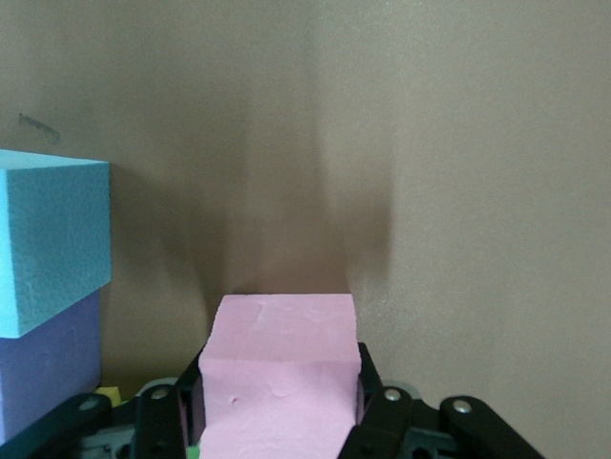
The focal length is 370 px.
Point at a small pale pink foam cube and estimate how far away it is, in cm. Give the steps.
Location: (281, 359)
Edges: (202, 376), (357, 376)
Span in the image = 357 − 202 = 155 px
True span ≈ 5.5 cm
Distance from the camera = focal length × true span / span in the image = 370 × 5.5 / 155 = 13.1 cm
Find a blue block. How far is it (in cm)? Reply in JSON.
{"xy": [53, 196], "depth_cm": 13.6}
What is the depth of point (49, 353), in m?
0.155
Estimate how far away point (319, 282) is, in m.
0.180
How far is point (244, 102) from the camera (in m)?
0.163
